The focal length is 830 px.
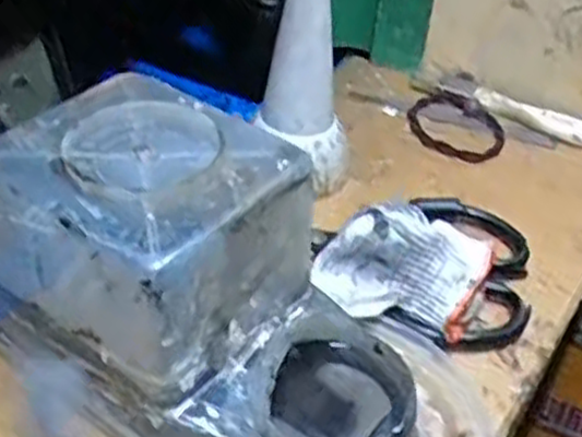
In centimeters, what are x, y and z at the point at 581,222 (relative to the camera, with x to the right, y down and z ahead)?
(17.6, 0.2, 49.7)

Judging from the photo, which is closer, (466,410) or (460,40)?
(466,410)

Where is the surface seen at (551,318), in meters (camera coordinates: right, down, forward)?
(0.139, 0.053, 0.438)

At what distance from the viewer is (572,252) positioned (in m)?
0.474

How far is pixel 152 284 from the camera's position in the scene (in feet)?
0.961

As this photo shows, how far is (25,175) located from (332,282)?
155mm

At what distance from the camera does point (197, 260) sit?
30.2 cm

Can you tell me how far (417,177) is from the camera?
1.701ft

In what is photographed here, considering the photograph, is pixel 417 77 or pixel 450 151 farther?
pixel 417 77

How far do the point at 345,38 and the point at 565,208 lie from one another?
0.741ft

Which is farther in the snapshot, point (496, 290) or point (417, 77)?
point (417, 77)

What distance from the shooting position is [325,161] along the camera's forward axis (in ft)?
1.611

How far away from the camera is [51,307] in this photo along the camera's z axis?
35.2 cm

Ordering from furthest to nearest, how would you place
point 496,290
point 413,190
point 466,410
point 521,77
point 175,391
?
point 521,77 > point 413,190 > point 496,290 > point 466,410 > point 175,391

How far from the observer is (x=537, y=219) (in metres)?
0.494

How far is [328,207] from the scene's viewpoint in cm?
52.0

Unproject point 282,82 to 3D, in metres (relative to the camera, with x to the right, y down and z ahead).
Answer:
(-0.005, -0.077, 0.472)

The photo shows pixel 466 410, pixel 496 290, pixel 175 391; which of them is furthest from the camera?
pixel 496 290

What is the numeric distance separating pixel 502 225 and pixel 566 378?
515 mm

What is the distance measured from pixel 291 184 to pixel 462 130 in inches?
10.29

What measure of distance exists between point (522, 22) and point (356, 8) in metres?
0.128

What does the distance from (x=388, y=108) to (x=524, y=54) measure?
0.100 metres

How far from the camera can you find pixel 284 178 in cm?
33.3
